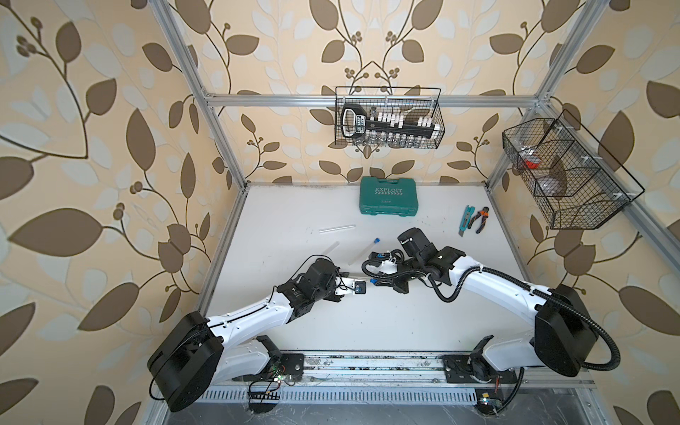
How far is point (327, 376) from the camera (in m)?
0.74
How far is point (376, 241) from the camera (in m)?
1.03
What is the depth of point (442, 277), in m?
0.60
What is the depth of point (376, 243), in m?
1.03
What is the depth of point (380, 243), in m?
1.03
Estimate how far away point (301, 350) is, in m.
0.79
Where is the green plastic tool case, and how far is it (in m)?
(403, 200), 1.110 m
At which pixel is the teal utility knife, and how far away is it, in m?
(468, 212), 1.112 m
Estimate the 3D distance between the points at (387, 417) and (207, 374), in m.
0.51
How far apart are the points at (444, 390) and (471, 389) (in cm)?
7.8
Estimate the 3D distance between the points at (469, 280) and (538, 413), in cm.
48.8
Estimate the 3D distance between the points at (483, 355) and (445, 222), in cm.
54.6
